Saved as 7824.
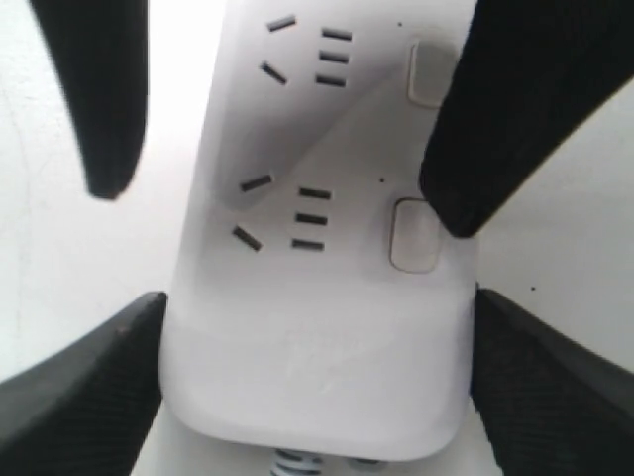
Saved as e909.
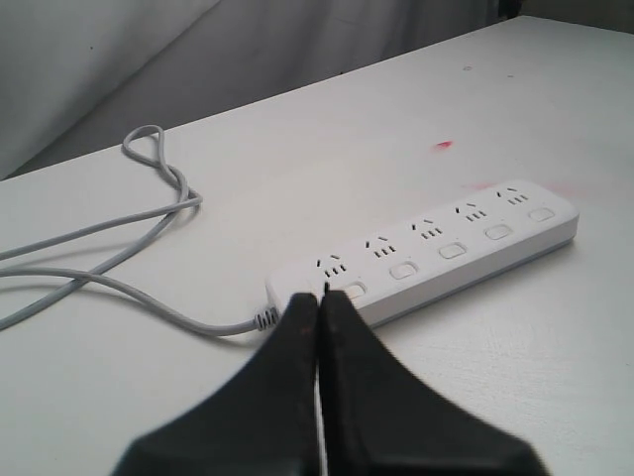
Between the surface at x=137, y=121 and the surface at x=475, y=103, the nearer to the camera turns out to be the surface at x=475, y=103.
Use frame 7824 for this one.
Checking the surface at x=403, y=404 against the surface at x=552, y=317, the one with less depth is the surface at x=403, y=404.
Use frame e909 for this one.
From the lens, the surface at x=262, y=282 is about 38 centimeters away.
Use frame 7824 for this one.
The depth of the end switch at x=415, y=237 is 11 centimeters.
